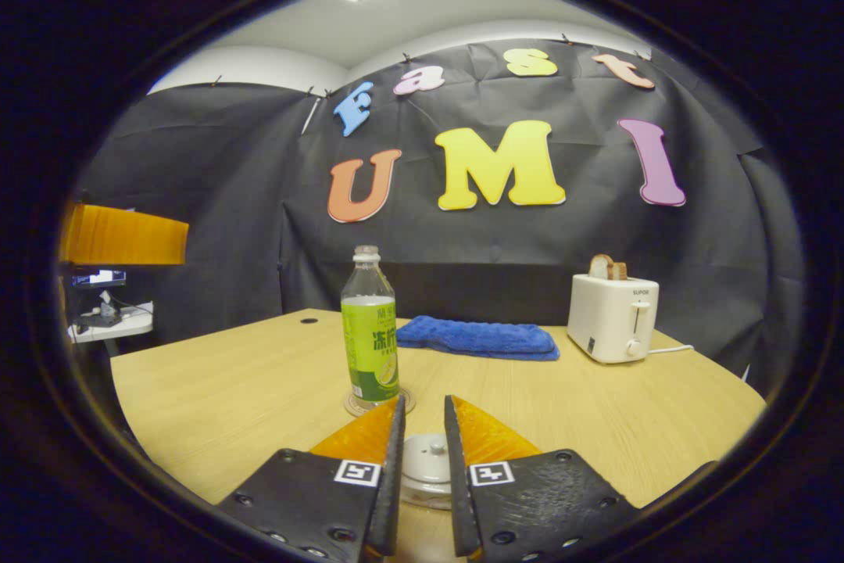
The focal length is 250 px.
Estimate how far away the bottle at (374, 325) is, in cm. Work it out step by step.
Real size: about 6.0 cm
Endpoints: (343, 327), (396, 324)
Size in the image = sqrt((396 - 343)^2 + (327 - 324)^2) = 53 px
Distance = focal length * real size / size in the image = 250 * 6.0 / 53 = 28.3 cm
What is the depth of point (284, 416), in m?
0.24
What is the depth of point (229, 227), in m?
0.85
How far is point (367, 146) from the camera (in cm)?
86.2
